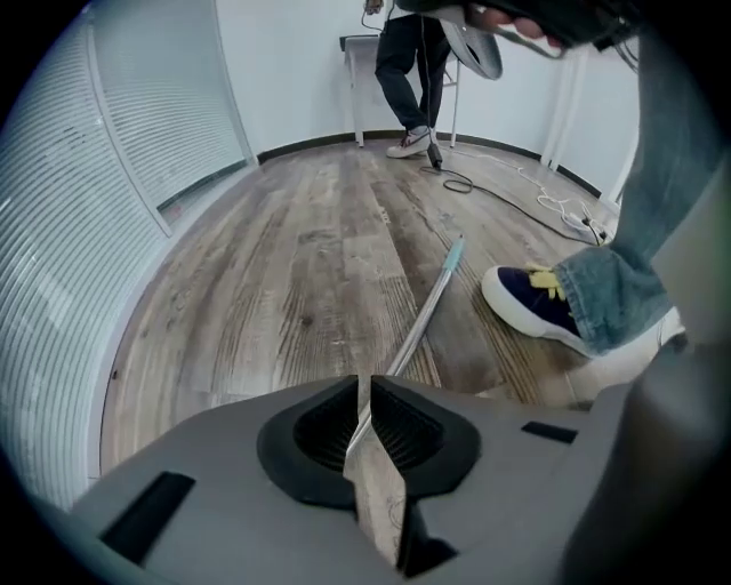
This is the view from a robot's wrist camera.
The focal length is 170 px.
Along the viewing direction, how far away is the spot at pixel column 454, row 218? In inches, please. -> Roughly 14.9 in.
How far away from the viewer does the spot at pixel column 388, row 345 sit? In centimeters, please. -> Roughly 21.0 cm.
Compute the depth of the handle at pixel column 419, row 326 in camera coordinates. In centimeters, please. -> Roughly 22.2 cm.
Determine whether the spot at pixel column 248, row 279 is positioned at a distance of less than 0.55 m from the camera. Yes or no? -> Yes.
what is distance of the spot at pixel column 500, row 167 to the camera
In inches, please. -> Roughly 29.5 in.
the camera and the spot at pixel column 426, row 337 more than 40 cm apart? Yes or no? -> No.
